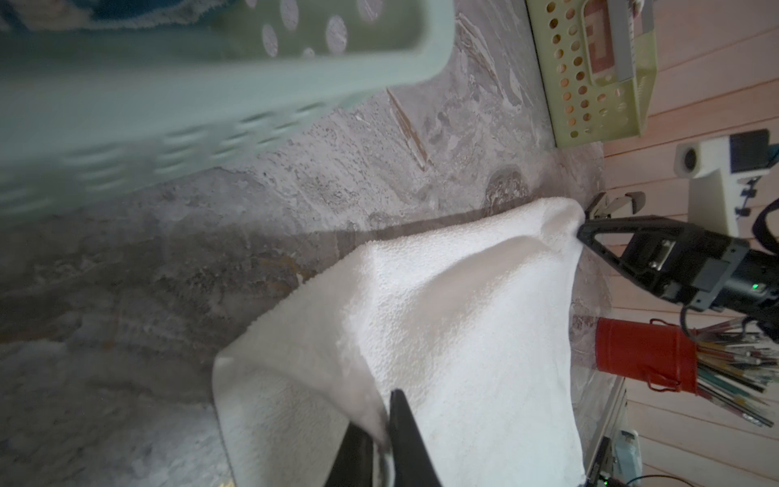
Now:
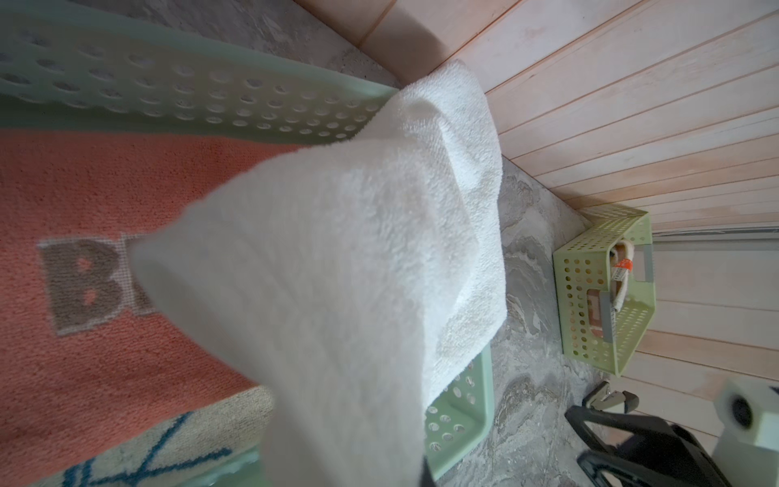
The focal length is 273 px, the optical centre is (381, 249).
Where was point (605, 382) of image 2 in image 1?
[603, 193]
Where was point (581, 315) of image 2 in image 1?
[577, 64]
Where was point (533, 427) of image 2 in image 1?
hidden
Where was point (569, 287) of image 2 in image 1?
[554, 24]
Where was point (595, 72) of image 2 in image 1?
out of view
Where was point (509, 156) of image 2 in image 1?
out of view
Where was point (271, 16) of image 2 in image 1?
out of view
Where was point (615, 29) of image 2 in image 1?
out of view
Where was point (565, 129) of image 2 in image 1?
out of view
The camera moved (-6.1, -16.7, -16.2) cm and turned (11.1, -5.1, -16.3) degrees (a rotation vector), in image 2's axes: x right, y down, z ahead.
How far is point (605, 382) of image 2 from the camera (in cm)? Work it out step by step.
In image 1: (603, 193)
Lens distortion: small, but non-square pixels can throw off triangulation
Depth by eye ≈ 64.5 cm
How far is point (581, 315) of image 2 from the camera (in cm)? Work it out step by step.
In image 1: (577, 64)
Lens distortion: small, but non-square pixels can throw off triangulation
Depth by eye ≈ 46.8 cm
